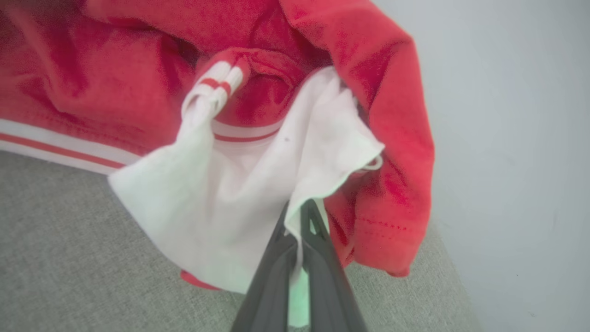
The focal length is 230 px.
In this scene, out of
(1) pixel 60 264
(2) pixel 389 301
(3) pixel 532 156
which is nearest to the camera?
(1) pixel 60 264

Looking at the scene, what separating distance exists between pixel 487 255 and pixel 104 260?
416 mm

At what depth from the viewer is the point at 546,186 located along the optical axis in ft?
0.689

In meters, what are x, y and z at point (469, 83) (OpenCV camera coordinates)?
(0.179, -0.083, 0.225)

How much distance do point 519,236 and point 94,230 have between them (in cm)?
40.0

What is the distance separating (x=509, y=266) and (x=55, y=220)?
1.486 ft

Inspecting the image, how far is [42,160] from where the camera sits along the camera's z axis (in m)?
0.120

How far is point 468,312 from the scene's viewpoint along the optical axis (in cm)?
20.9

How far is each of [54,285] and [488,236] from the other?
0.419 meters

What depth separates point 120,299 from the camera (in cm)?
12.1

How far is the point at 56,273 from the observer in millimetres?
114

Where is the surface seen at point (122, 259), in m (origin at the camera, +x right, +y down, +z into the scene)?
(-0.096, 0.053, 0.124)

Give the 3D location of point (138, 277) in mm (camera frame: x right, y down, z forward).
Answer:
(-87, 63, 125)

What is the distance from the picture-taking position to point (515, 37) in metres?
0.203

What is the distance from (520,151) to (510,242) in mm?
125

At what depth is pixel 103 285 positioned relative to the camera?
0.120 metres

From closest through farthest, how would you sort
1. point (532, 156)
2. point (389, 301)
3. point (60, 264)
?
point (60, 264) → point (389, 301) → point (532, 156)

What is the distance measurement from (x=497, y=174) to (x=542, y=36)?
13.7 cm

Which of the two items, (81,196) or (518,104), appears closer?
(81,196)

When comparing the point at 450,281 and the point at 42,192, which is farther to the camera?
the point at 450,281

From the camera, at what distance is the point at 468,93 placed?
0.743ft

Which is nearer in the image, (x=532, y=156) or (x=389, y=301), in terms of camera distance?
(x=389, y=301)

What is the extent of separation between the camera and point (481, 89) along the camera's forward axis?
0.729ft
